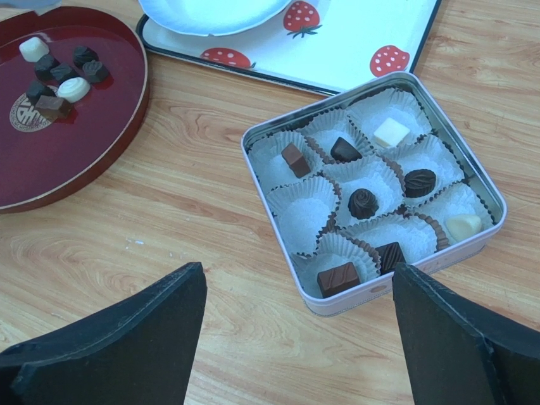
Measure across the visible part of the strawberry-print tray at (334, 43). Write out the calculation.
True size ≈ 34.0 cm
Opposite edges: (145, 47), (422, 47)
Size in pixels = 422 − 145 = 277 px
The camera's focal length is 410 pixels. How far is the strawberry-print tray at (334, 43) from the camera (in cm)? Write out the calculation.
Depth = focal length × true size / size in pixels = 410 × 34.0 / 277 = 50.3 cm
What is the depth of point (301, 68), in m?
0.481
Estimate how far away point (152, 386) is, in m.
0.100
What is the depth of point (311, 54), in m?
0.488
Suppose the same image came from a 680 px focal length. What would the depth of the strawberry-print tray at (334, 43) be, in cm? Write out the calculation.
Depth = focal length × true size / size in pixels = 680 × 34.0 / 277 = 83.5 cm
